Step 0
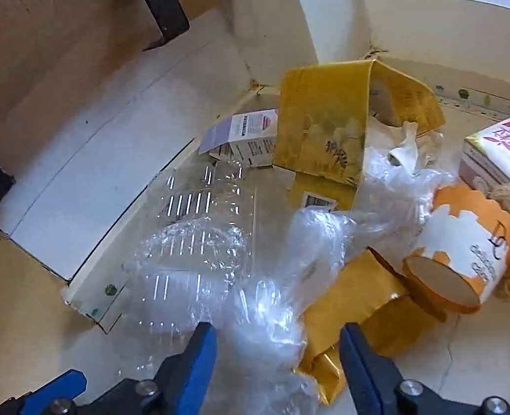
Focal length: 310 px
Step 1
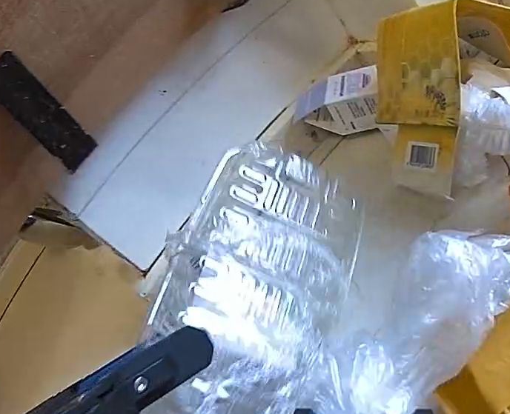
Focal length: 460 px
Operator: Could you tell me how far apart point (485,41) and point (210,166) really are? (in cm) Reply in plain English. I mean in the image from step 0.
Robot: It comes to 30.5 cm.
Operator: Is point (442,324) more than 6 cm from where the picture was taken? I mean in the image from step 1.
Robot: yes
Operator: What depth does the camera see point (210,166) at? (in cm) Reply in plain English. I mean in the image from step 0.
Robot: That's 28.9 cm.
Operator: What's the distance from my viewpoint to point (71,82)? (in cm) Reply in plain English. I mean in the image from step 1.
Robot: Point (71,82) sits about 24.1 cm away.
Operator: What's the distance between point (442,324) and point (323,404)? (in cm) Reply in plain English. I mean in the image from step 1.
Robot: It's about 4.1 cm.
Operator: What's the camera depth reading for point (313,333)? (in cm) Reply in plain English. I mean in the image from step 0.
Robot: Around 13.4 cm.
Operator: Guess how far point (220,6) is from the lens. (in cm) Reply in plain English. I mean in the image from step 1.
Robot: The camera is 29.3 cm from point (220,6).
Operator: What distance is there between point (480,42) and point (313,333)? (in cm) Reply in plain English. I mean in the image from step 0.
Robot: They're about 30.8 cm apart.
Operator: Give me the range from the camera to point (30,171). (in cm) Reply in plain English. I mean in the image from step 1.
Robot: Depth: 24.5 cm.
